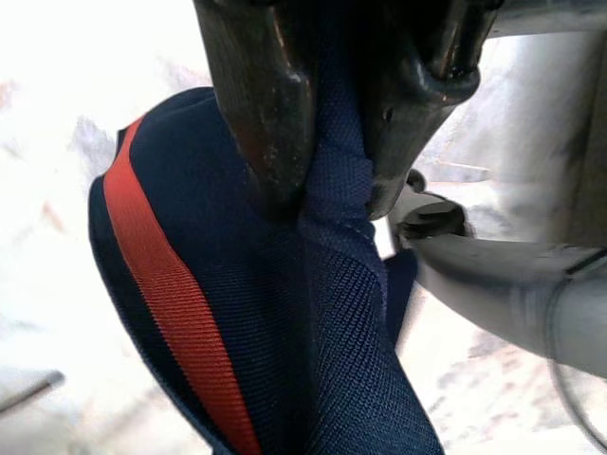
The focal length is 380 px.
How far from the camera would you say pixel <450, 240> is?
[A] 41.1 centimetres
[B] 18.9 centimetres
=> A
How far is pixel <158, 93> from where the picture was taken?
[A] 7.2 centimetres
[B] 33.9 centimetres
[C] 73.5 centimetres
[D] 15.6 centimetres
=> C
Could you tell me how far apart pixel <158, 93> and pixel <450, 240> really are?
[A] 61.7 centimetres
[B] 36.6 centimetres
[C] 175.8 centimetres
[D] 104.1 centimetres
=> A
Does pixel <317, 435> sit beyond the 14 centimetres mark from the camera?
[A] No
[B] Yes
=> A
